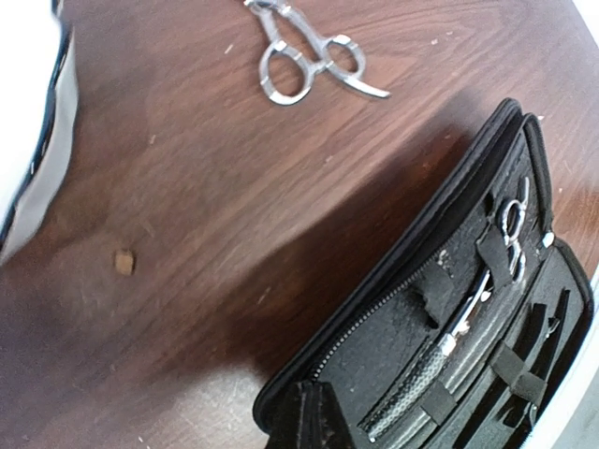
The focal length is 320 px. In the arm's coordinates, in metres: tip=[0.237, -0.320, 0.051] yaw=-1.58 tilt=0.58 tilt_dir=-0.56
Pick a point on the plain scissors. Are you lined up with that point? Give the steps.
Plain scissors: at (357, 83)
Going straight down, the gripper lands at: (280, 358)
Gap right in the picture: about 0.037 m
Gap up in the picture: about 0.132 m
Picture right, in the arm's axes = (cos(yaw), sin(yaw)) = (cos(-1.58), sin(-1.58)) = (-0.009, -1.000)
Picture up, in the arm's axes = (-sin(yaw), cos(yaw)) = (1.000, -0.009)
Move = gap right * picture right + gap up * picture up = 0.037 * (-0.009, -1.000) + 0.132 * (1.000, -0.009) = (0.132, -0.038) m
Target = tip + move = (0.237, -0.320) + (0.132, -0.038) = (0.369, -0.358) m
Length of the move = sqrt(0.132^2 + (-0.038)^2) = 0.137 m
Lined up (within 0.02 m)? 0.137 >= 0.02, so no
